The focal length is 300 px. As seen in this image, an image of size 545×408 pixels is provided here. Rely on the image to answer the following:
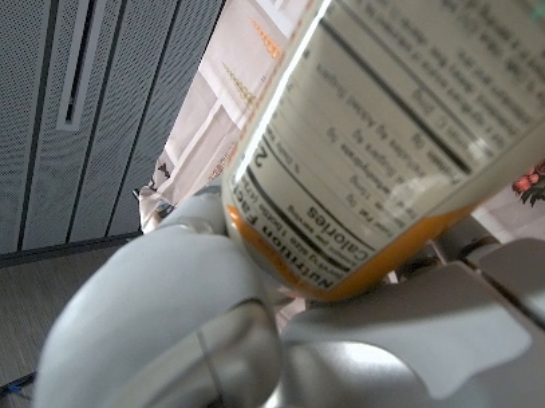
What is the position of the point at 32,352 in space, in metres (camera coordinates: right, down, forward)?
(-0.990, 0.579, 1.416)

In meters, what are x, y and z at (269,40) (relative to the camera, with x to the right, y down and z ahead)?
(0.000, -0.319, 0.650)

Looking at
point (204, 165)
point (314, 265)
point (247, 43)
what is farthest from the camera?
point (204, 165)

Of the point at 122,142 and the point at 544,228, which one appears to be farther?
the point at 122,142

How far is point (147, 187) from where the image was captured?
931 millimetres

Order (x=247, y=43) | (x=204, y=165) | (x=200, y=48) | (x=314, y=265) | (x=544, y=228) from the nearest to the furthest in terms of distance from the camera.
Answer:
(x=314, y=265), (x=544, y=228), (x=247, y=43), (x=204, y=165), (x=200, y=48)

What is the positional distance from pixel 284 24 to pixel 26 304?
164.6 centimetres

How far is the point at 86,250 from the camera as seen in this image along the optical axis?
1864 millimetres

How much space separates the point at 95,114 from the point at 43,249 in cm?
77.5

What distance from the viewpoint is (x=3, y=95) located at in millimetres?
1251

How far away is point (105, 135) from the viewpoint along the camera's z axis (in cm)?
155.3

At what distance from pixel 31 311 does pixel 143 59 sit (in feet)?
3.813

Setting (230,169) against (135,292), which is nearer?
(135,292)

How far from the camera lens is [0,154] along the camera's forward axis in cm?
137.5

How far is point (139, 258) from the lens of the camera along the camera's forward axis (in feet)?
0.223

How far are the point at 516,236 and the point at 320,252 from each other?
1.500 feet

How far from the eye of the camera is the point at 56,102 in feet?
4.449

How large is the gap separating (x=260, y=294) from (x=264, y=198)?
0.070 ft

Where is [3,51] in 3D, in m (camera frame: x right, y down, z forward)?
(-0.888, -0.471, 1.170)

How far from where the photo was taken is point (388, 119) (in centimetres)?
5.3

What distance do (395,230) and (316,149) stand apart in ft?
0.081

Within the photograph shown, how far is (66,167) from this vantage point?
61.29 inches
